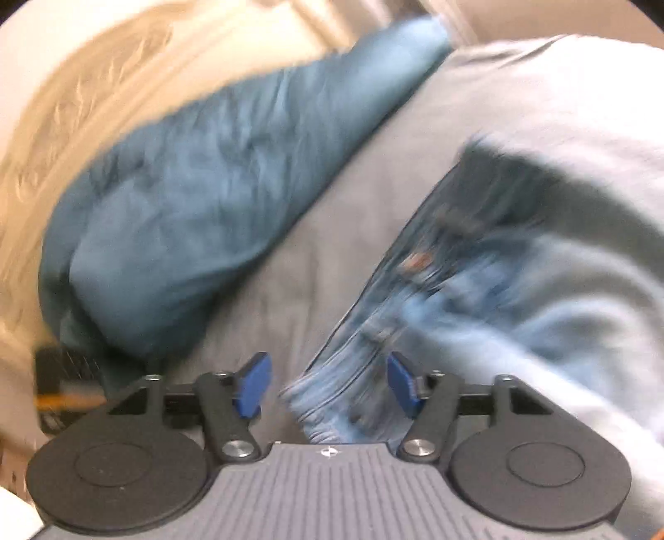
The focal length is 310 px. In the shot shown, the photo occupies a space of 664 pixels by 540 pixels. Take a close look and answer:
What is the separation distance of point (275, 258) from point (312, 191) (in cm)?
14.9

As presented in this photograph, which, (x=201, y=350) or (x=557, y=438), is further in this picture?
(x=201, y=350)

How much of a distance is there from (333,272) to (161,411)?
0.327m

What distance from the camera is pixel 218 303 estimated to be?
0.548 metres

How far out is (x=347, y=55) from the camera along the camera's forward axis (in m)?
0.634

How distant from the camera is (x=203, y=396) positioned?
0.251 ft

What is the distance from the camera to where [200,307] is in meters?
0.543

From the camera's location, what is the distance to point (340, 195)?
494 mm

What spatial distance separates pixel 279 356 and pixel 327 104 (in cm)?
47.6

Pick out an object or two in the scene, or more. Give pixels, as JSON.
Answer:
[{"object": "jeans", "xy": [415, 299]}]

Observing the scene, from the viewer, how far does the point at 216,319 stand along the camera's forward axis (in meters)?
0.518

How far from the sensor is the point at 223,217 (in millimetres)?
503

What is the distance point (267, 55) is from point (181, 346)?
39.90 inches

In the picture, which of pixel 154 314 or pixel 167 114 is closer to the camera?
pixel 154 314

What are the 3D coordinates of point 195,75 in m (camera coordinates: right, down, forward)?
(-0.460, -0.697, 0.792)

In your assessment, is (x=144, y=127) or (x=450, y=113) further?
(x=144, y=127)

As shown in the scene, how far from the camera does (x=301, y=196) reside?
0.545 metres

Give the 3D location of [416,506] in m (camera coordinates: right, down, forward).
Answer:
(0.014, 0.036, 0.039)
